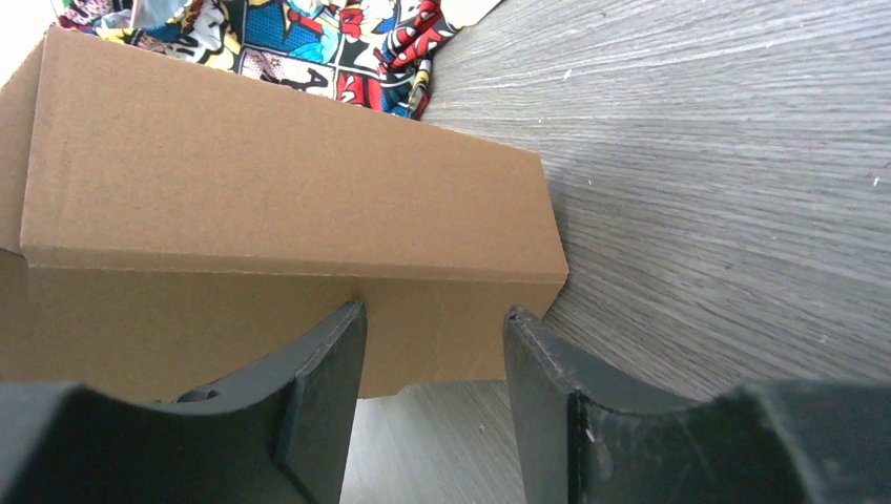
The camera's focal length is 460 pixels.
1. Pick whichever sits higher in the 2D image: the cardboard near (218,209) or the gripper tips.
The cardboard near (218,209) is higher in the 2D image.
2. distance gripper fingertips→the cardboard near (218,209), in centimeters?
I'd put it at 7.1 centimeters.
